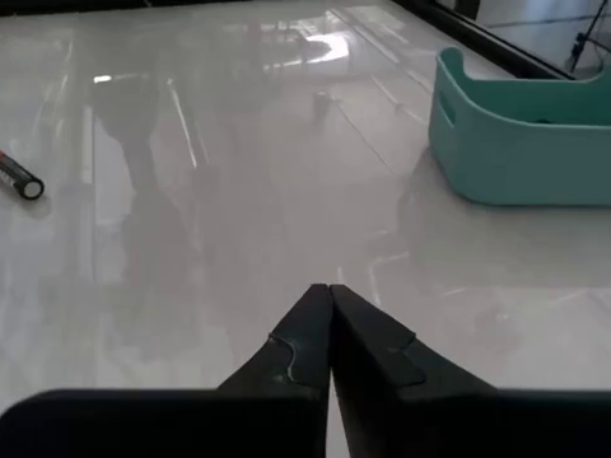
Q1. In three-dimensional space, how far apart are the teal tray at (555, 134) and the spot at pixel (564, 50), in centimeters? Tell me briefly.
A1. I get 320.3 centimeters.

Q2. What is the Euclidean distance between the spot at pixel (530, 80) and the spot at pixel (161, 319), in centimeters? Tell me briefly.
A2. Close to 28.0 centimeters.

Q3. The spot at pixel (223, 79) farther than the spot at pixel (587, 94) by, in centimeters? Tell me briefly.
A3. The spot at pixel (223, 79) sits 6.4 centimeters further back.

Q4. The spot at pixel (252, 295) is how far from the spot at pixel (572, 51), in centimeters? Tell me briefly.
A4. 330.7 centimeters

